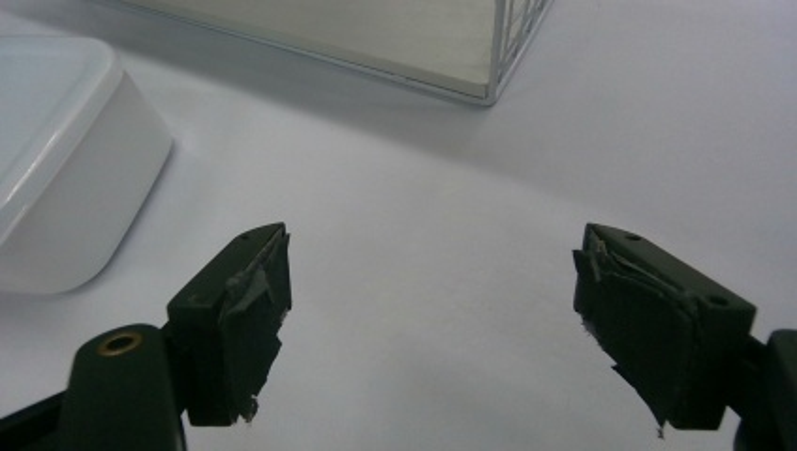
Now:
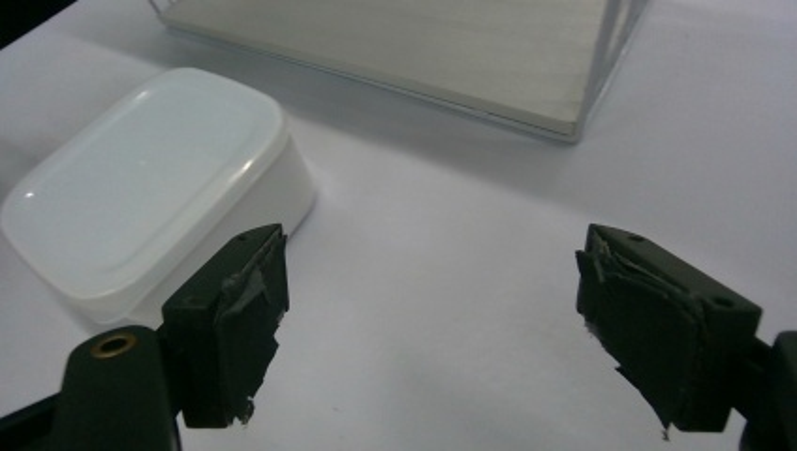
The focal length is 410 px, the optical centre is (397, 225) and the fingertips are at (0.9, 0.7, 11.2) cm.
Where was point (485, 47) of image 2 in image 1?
[402, 12]
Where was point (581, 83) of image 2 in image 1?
[490, 47]
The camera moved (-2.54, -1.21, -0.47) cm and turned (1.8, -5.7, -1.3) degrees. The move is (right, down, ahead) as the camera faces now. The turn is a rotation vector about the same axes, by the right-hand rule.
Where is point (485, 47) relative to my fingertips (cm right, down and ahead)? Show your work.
Same point in image 1: (402, 12)
Lens distortion: small
Without the rotation = (402, 12) rotated by (-1.8, 5.7, 1.3) degrees = (447, 27)
Disparity in x = 447 - 485 = -38 px
Pixels from centre = 447 - 397 = 50 px
Depth = (focal length × move right - pixels from centre × move ahead) / disparity = (410 × (-2.54) - 50 × (-0.47)) / (-38) = (-1041.4 - (-23.5)) / (-38) = -1017.9 / (-38) = 26.8 cm
Right of the camera = (x - centre x) × depth / focal length = (485 - 397) × 26.8 / 410 = 5.8 cm
Down from the camera = (y - centre y) × depth / focal length = (47 - 225) × 26.8 / 410 = -11.6 cm
Offset = (right, down, depth) - fingertips = (5.8, -11.6, 26.8) - (0.9, 0.7, 11.2) = (4.9, -12.3, 15.6) cm
Between the fingers? no
